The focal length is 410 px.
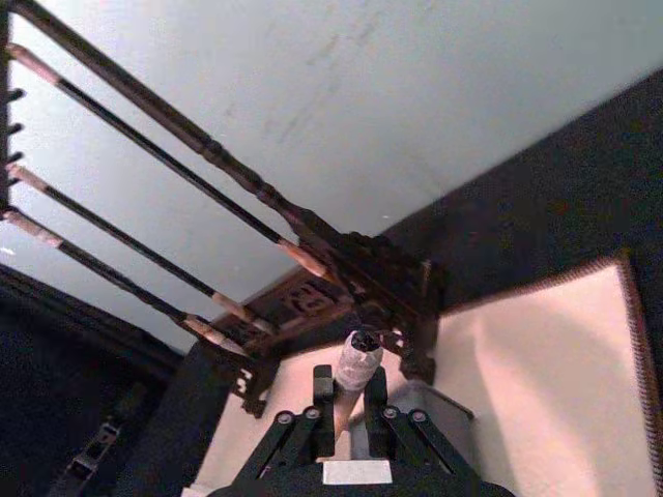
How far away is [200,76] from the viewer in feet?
1.323

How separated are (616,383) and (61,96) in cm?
58.9

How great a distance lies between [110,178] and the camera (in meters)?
0.581

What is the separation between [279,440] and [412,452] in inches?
1.61

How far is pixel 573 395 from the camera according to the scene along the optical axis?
0.200 m

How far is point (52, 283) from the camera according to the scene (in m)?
0.974

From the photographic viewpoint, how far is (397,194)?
0.448m

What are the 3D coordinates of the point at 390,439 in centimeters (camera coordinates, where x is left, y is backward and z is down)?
(-2.0, -13.6, 6.4)

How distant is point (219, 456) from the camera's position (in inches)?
19.41

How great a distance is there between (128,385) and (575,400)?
42.58 inches

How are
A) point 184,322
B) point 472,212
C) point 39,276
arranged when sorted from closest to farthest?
point 472,212 → point 184,322 → point 39,276

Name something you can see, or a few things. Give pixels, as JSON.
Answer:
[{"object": "white end cap", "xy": [361, 361]}]

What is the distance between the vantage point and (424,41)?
0.318m

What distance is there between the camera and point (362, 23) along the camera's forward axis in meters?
0.321

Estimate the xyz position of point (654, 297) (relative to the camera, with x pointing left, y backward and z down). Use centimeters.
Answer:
(-15.9, -19.8, 2.4)

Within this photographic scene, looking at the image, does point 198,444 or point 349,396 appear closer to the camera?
point 349,396

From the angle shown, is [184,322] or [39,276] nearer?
[184,322]

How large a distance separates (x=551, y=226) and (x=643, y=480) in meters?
0.163
